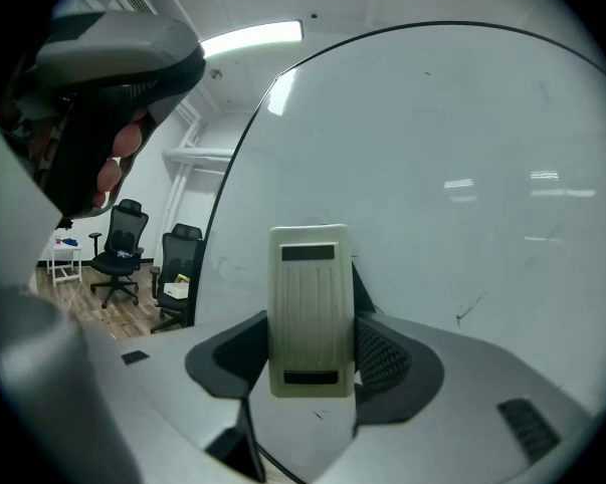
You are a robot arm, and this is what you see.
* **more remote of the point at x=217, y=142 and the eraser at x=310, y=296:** point at x=217, y=142
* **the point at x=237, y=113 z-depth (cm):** 206.5
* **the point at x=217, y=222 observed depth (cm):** 33.1
